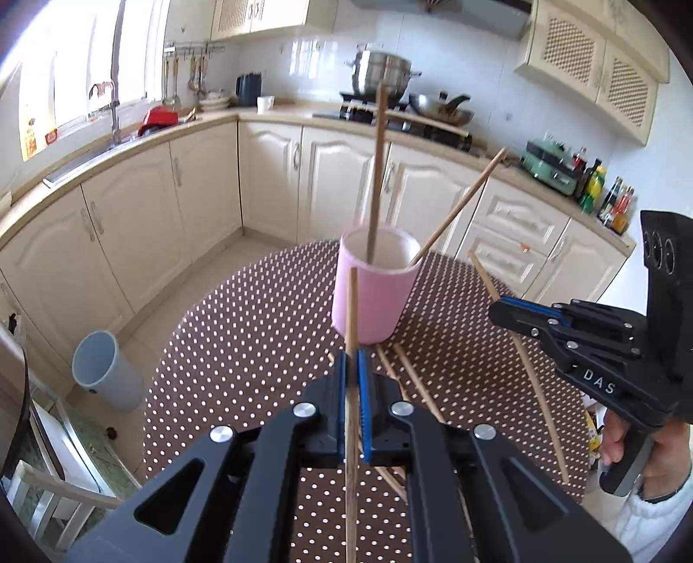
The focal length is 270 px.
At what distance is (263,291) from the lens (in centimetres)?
33.1

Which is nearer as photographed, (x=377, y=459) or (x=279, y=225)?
(x=377, y=459)

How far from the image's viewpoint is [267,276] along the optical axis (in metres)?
0.351

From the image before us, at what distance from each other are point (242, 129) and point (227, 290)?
1239 mm

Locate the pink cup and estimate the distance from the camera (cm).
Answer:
(373, 295), 25.6 cm

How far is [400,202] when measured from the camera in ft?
3.643

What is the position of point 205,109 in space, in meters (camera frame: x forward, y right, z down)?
(1.257, -0.943, -1.180)

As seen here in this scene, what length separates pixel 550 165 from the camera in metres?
0.816

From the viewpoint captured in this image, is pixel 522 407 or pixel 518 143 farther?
pixel 518 143

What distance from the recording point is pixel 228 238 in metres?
1.470

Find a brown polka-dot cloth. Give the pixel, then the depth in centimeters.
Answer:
(260, 329), 28.8 centimeters

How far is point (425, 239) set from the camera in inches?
46.29

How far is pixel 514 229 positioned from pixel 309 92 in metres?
1.525

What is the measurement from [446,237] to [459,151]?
1.280 feet

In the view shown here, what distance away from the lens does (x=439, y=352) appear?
29.9cm

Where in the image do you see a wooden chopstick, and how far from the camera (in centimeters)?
[352,312], 14.2 centimeters

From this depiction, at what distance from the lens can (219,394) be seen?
0.224 meters

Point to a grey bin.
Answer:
[104, 368]

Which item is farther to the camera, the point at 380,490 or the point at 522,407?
the point at 522,407

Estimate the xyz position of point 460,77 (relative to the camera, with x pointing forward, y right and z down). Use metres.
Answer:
(1.041, 0.621, -1.189)

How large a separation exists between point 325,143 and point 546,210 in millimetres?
998
